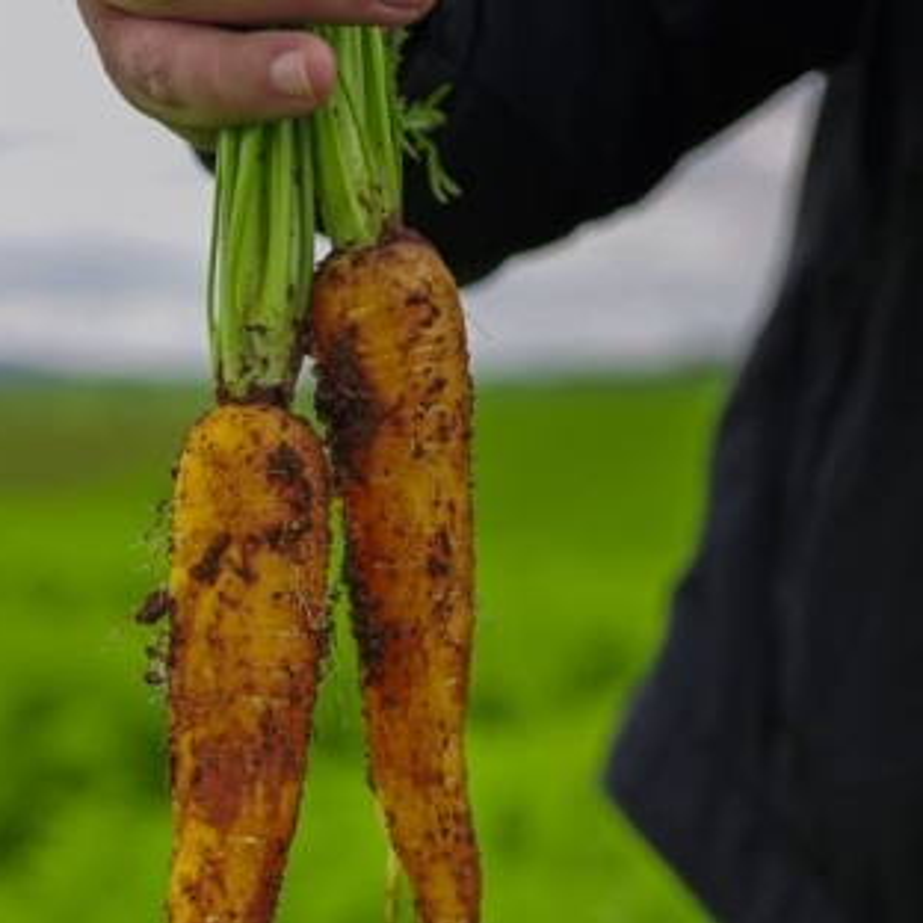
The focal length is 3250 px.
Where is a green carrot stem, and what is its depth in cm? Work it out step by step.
Position in the image: (258, 258)
Endpoints: (252, 394), (264, 122)
Apparent span = sqrt((264 - 252)**2 + (394 - 122)**2) = 272 px
Actual span ~ 5.5 cm
Distance from the camera = focal length * actual span / apparent span = 3250 * 5.5 / 272 = 65.7 cm
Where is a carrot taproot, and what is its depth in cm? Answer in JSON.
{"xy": [406, 516], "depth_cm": 76.3}
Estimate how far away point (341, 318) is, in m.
0.696
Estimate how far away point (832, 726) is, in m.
0.883
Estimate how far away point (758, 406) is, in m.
0.940
